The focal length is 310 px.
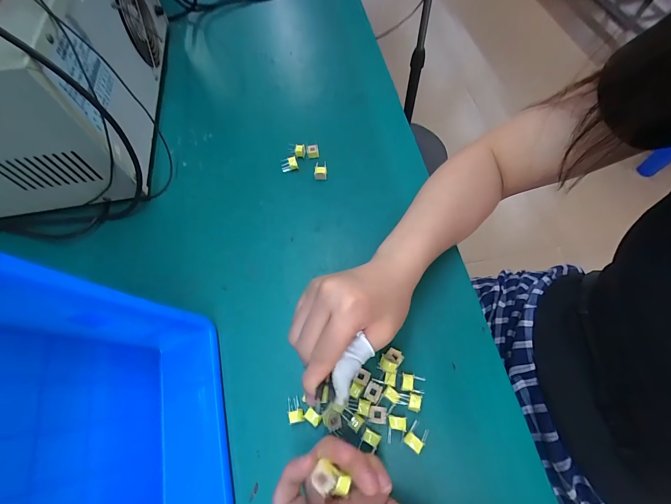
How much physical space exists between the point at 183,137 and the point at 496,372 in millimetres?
518

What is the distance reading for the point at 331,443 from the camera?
222 mm

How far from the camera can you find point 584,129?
26.3 centimetres

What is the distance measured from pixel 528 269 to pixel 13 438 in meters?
1.54

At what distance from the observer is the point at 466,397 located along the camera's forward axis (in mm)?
306

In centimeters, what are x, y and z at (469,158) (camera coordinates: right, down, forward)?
(15.7, -10.9, 36.5)

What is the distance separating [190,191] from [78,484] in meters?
0.34

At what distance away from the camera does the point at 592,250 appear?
50.84 inches

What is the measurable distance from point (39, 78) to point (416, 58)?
941mm

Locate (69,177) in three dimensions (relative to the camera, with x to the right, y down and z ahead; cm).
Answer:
(-32.3, -9.1, 38.1)

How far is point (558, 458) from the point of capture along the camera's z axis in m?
0.34

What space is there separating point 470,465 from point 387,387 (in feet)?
0.32

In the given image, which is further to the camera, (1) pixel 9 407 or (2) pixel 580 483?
(2) pixel 580 483

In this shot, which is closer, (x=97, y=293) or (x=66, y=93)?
(x=97, y=293)

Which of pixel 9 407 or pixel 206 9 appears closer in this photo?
pixel 9 407

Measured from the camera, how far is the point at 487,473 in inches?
11.02

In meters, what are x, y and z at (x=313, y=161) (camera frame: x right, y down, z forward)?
(-0.033, -0.132, 0.456)

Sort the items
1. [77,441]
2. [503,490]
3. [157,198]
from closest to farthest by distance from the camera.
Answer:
[77,441] → [503,490] → [157,198]

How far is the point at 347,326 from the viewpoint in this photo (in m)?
0.23

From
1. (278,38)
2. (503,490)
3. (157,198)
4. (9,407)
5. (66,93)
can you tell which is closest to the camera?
(9,407)

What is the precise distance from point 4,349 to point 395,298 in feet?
0.90

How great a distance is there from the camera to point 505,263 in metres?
1.35

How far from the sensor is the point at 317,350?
0.755 ft
